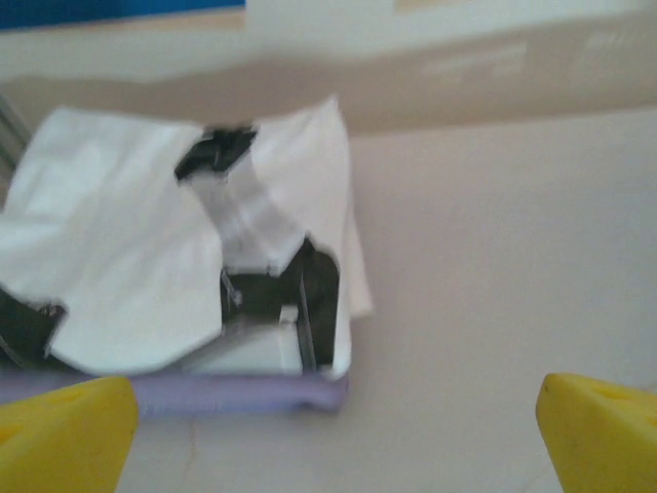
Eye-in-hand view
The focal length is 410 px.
the surface at 198,257 range from camera:
219 mm
the surface at 498,406 depth value:
236 mm
more remote of the surface at 374,52 and the surface at 204,445:
the surface at 374,52
the surface at 136,29 camera depth:
354 mm
viewer distance to the surface at 447,470:
217 mm
the surface at 435,249 distance from lens:
318 mm
the surface at 435,249 distance from the surface at 374,52:
201 mm
